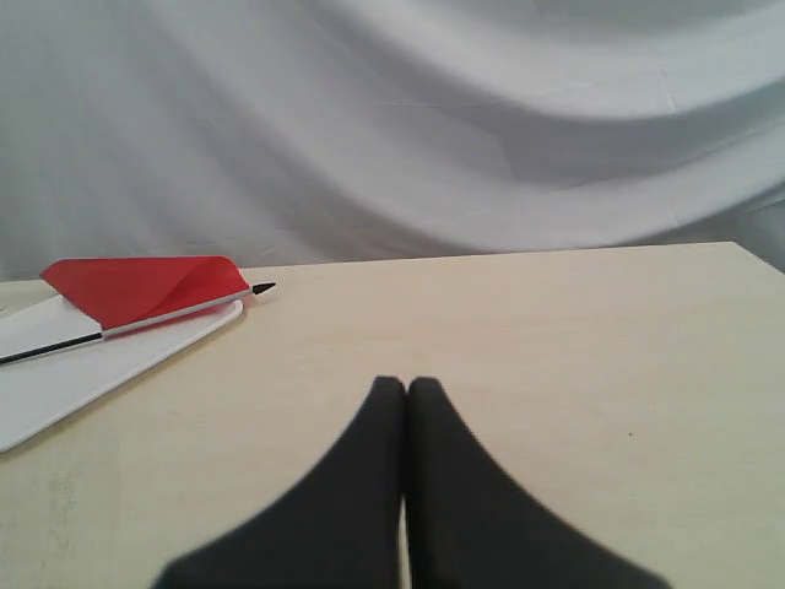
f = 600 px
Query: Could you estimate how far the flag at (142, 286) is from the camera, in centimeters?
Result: 59.4
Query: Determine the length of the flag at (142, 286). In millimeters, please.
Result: 181
